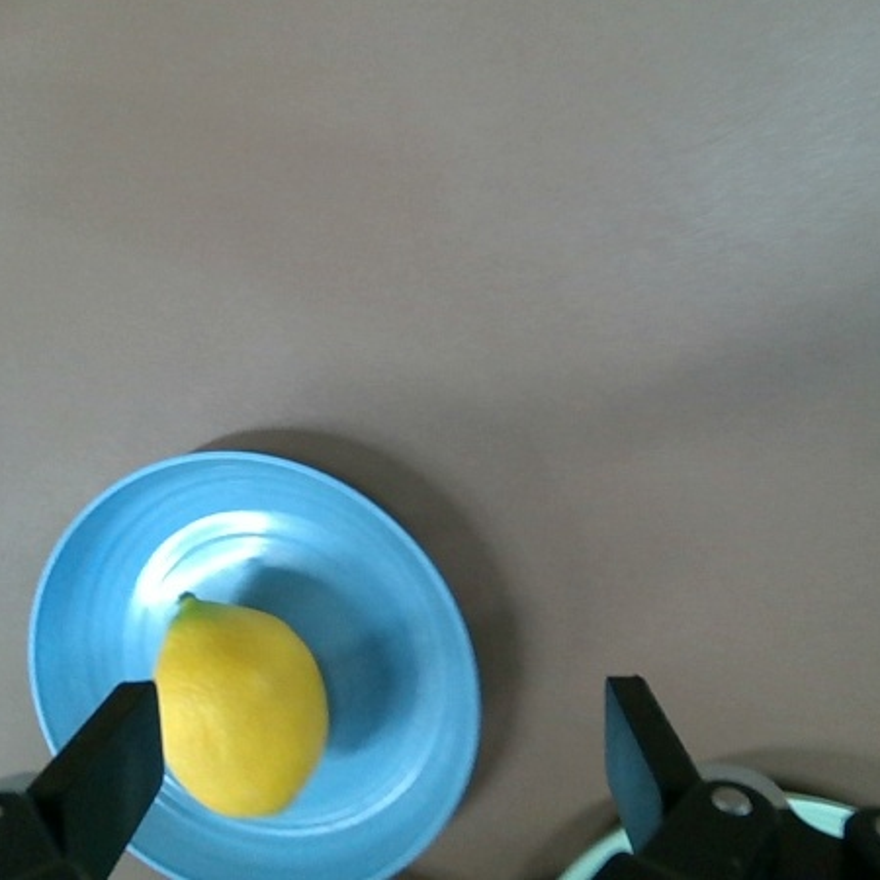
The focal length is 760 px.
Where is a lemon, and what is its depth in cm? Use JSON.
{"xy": [241, 708], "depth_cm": 27.1}
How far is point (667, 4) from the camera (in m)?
0.271
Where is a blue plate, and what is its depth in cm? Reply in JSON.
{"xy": [442, 628], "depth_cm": 30.4}
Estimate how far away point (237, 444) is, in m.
0.325
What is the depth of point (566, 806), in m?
0.320
